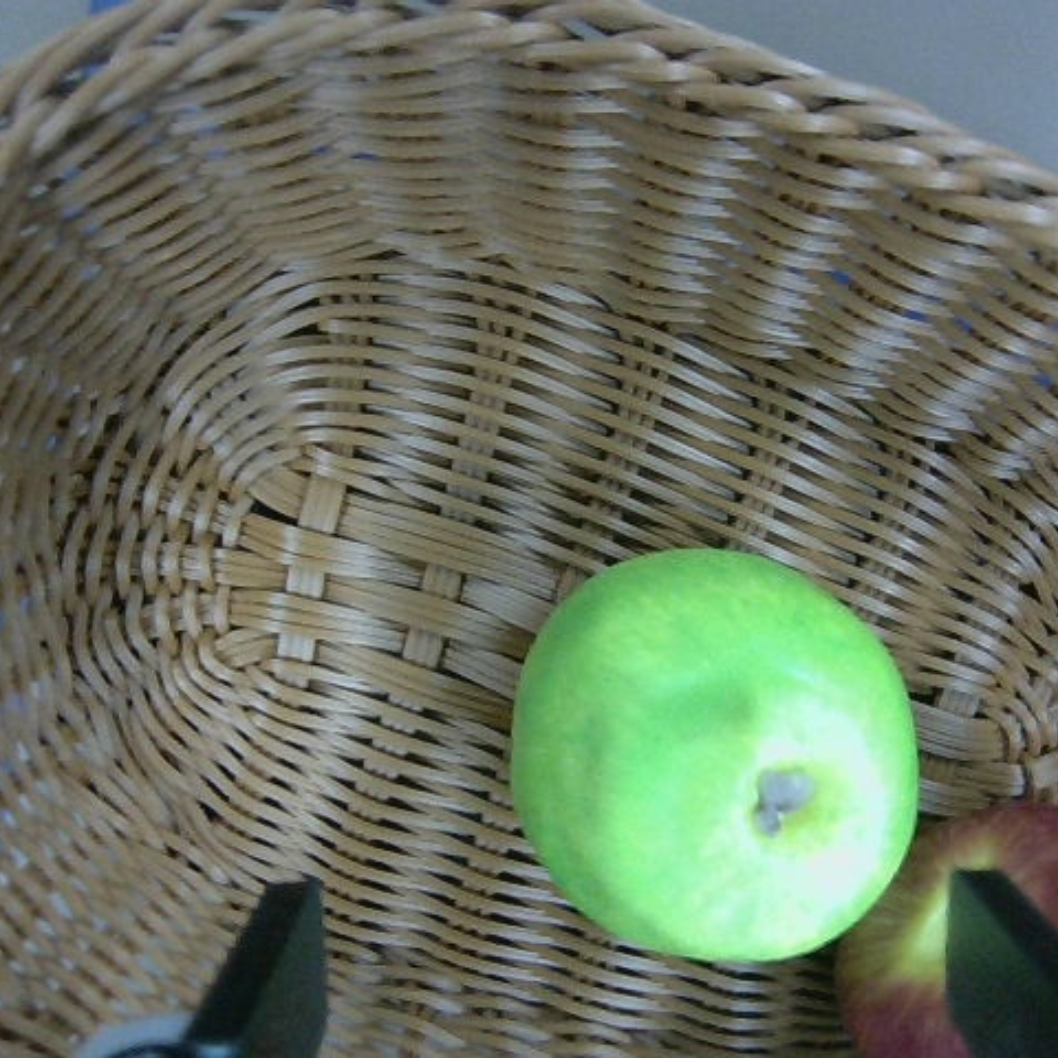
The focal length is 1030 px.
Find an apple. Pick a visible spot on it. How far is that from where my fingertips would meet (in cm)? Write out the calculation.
Where the fingertips would meet: at (628, 898), depth ≈ 16.0 cm
Apple: at (713, 739), depth ≈ 18.0 cm
Ahead = object depth − fingertip depth = 18.0 − 16.0 = 2.0 cm
Right of the fingertips ≈ 1.6 cm
Down from the fingertips ≈ -2.1 cm
Total distance = √(ahead² + right² + down²) = √(2.0² + 1.6² + (-2.1)²) = 3.3 cm
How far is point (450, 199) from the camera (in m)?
0.219
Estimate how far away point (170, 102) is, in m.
0.181
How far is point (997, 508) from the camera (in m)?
0.256
